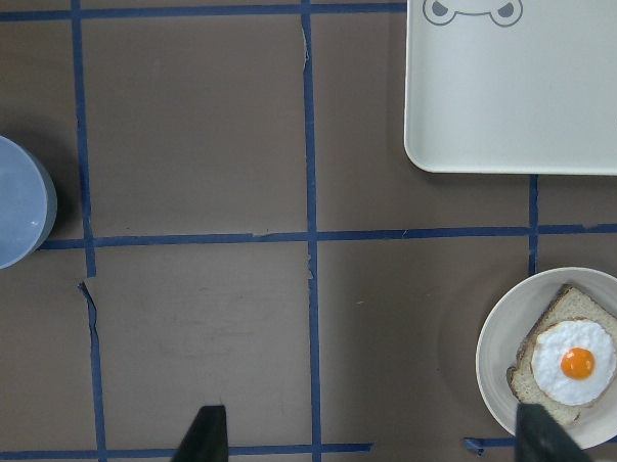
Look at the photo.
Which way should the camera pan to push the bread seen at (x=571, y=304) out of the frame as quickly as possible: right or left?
Left
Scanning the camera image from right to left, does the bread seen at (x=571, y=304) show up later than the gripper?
No
